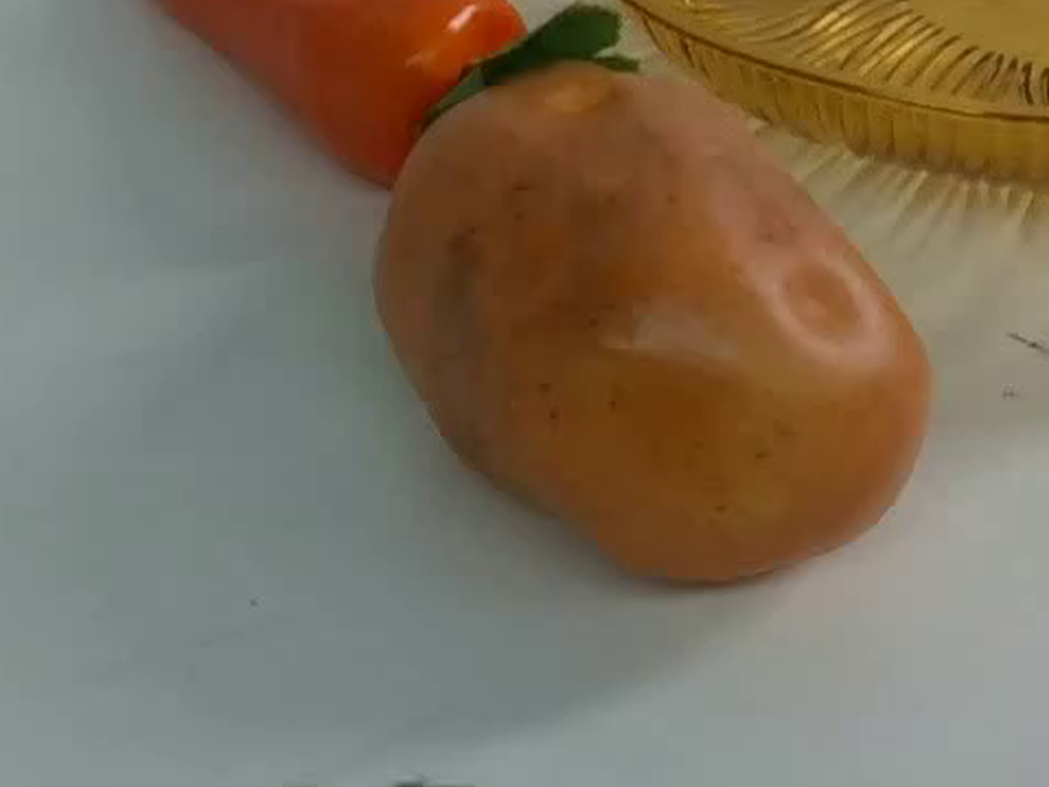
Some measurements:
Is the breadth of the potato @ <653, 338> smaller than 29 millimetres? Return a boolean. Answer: false
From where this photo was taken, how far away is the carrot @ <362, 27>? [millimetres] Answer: The carrot @ <362, 27> is at a depth of 354 millimetres.
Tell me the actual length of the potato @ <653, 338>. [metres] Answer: Based on the photo, the length of the potato @ <653, 338> is estimated at 0.08 metres.
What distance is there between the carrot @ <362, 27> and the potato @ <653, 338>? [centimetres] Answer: The distance separating the carrot @ <362, 27> and the potato @ <653, 338> is roughly 12 centimetres.
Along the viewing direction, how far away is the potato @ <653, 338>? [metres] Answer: In camera coordinates, the potato @ <653, 338> has a depth of 0.25 metres.
